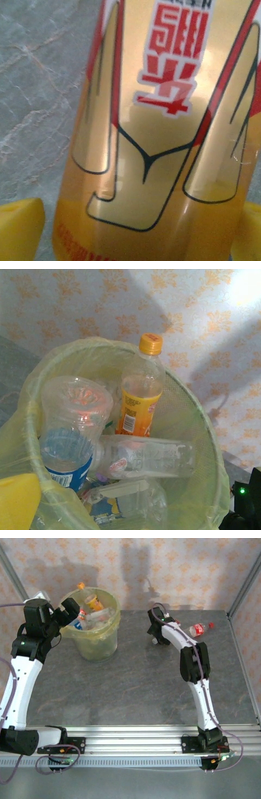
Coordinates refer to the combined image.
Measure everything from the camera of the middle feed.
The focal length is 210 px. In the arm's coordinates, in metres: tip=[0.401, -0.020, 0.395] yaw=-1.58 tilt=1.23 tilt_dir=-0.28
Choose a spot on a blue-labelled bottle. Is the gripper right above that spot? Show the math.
Blue-labelled bottle: pixel (68, 456)
Going straight down, the gripper lands at: (57, 519)
Error right in the picture ≈ -0.003 m
Error up in the picture ≈ 0.051 m
Picture right, in the arm's axes = (cos(yaw), sin(yaw)) = (cos(-1.58), sin(-1.58)) = (-0.009, -1.000)
Picture up, in the arm's axes = (-sin(yaw), cos(yaw)) = (1.000, -0.009)
Move = error right * picture right + error up * picture up = -0.003 * (-0.009, -1.000) + 0.051 * (1.000, -0.009) = (0.051, 0.003) m
Goal = tip + move = (0.401, -0.020) + (0.051, 0.003) = (0.452, -0.017) m
Distance to move = sqrt(0.051^2 + 0.003^2) = 0.051 m
Lined up (within 0.02 m)? 0.051 >= 0.02, so no
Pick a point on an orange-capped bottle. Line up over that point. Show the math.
Orange-capped bottle: pixel (142, 389)
Going straight down, the gripper lands at: (57, 519)
Error right in the picture ≈ 0.076 m
Error up in the picture ≈ 0.173 m
Picture right, in the arm's axes = (cos(yaw), sin(yaw)) = (cos(-1.58), sin(-1.58)) = (-0.009, -1.000)
Picture up, in the arm's axes = (-sin(yaw), cos(yaw)) = (1.000, -0.009)
Move = error right * picture right + error up * picture up = 0.076 * (-0.009, -1.000) + 0.173 * (1.000, -0.009) = (0.172, -0.078) m
Goal = tip + move = (0.401, -0.020) + (0.172, -0.078) = (0.573, -0.098) m
Distance to move = sqrt(0.172^2 + (-0.078)^2) = 0.189 m
Lined up before moving (within 0.02 m)? 0.189 >= 0.02, so no
